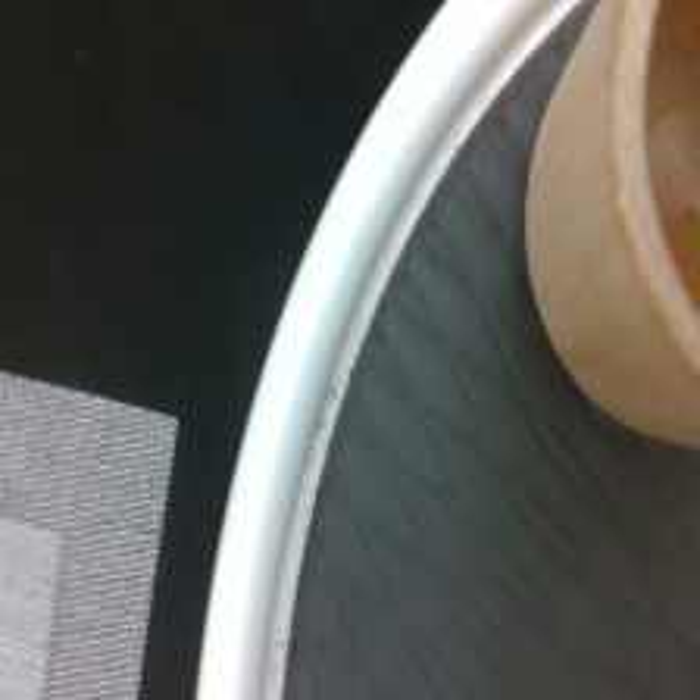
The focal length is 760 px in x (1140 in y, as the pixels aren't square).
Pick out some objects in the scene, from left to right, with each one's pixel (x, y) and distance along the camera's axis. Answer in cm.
1. gray woven placemat: [82, 479], 34.6 cm
2. round gray tray: [482, 529], 16.4 cm
3. light wooden cup: [614, 182], 9.9 cm

